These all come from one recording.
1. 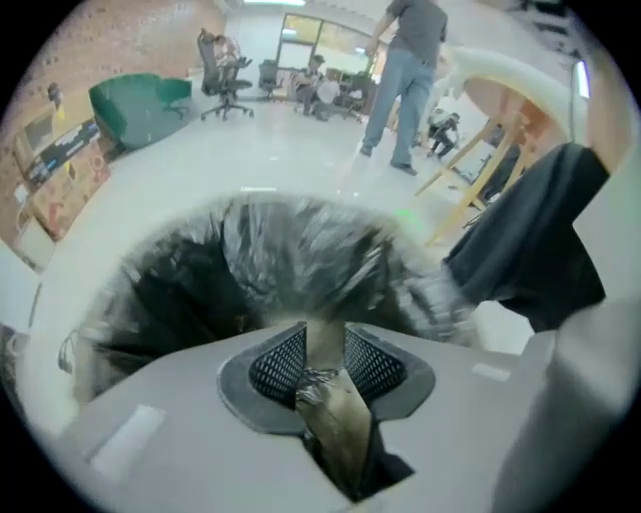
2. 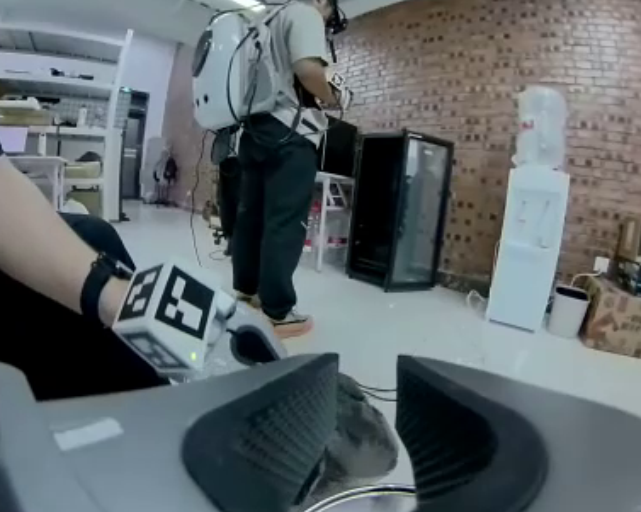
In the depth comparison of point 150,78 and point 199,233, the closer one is point 199,233.
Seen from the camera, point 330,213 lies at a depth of 210.0 centimetres.
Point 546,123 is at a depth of 89.1 centimetres.
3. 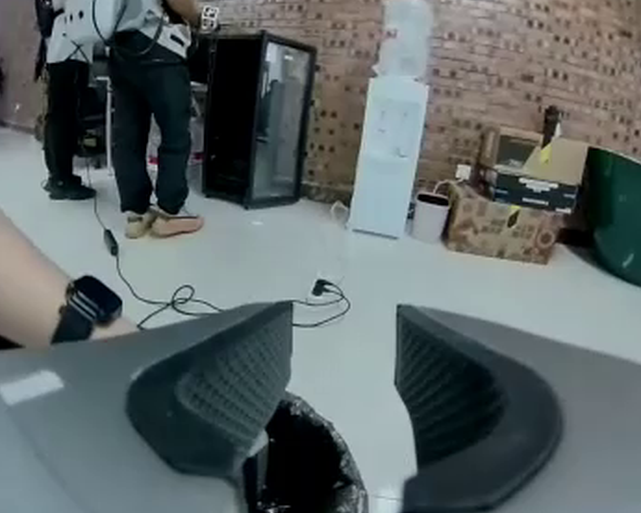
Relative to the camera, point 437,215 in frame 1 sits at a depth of 93.6 centimetres.
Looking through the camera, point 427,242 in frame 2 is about 169.6 centimetres away.
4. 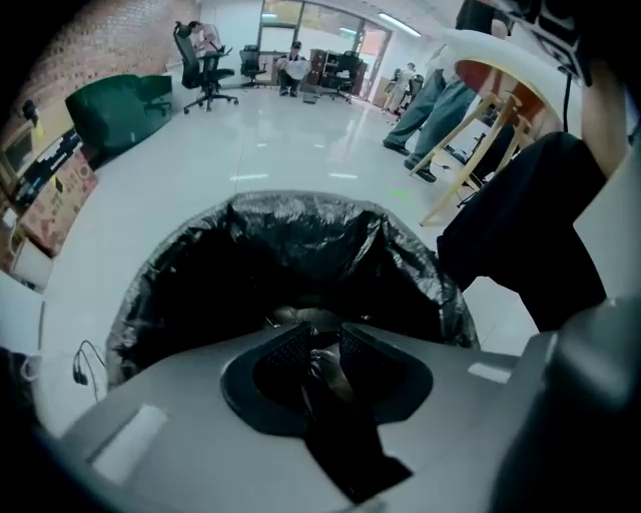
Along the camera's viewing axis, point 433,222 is 69.6 centimetres out.
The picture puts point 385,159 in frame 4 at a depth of 89.3 centimetres.
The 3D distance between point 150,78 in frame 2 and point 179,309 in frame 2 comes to 753.4 centimetres.
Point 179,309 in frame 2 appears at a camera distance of 20.7 centimetres.
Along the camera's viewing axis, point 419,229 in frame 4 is 62.6 centimetres out.
